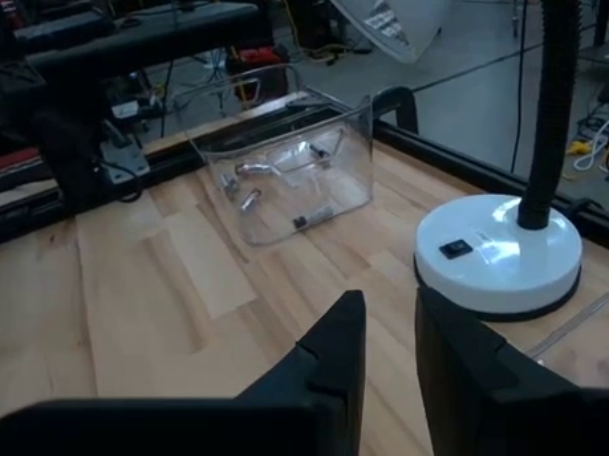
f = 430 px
Query: Is the point at (171,145) or is the point at (73,35) the farther one from the camera?
Result: point at (73,35)
Query: How far is the point at (437,90) beyond the point at (15,93) as seen from the camera, in cm? Just the number.
Result: 262.9
Query: Which is the far one, the point at (181,200) or the point at (374,247)?
Result: point at (181,200)
Query: 700 centimetres — is the point at (385,61) closer than that to the camera?
Result: Yes.
Query: Could you tell me how far apart the point at (385,61) and the point at (181,200) really are, in cm? Just the number.
Result: 370.0
